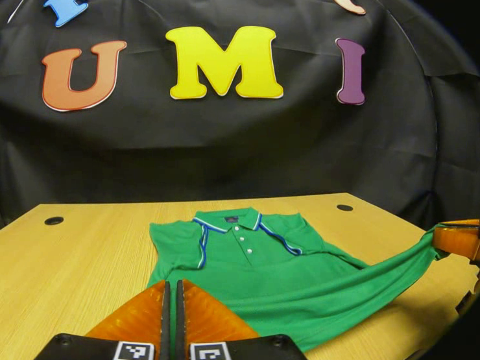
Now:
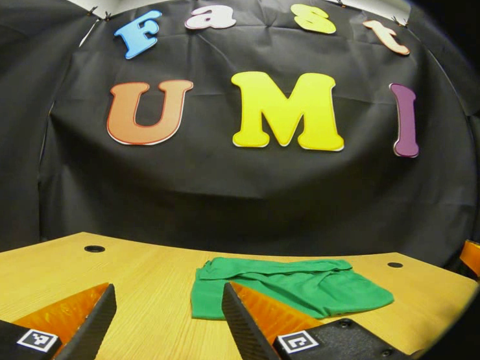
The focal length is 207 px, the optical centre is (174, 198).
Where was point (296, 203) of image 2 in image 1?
[238, 149]
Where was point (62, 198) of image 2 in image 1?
[14, 177]
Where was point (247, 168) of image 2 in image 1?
[187, 119]
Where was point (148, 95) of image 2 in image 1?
[81, 60]
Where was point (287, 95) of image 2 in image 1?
[223, 47]
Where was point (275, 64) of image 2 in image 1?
[212, 19]
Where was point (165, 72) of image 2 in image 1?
[97, 36]
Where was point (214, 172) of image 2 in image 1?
[153, 127]
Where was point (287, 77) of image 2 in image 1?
[224, 31]
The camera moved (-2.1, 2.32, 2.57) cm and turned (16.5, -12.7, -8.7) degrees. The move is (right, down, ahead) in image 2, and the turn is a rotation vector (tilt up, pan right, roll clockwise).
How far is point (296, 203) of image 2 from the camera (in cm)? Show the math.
Match in image 1: (238, 149)
Lens distortion: too large to triangulate
Depth by eye ≈ 52.2 cm
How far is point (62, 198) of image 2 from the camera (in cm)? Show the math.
Match in image 1: (14, 177)
Lens distortion: too large to triangulate
Depth by eye ≈ 71.0 cm
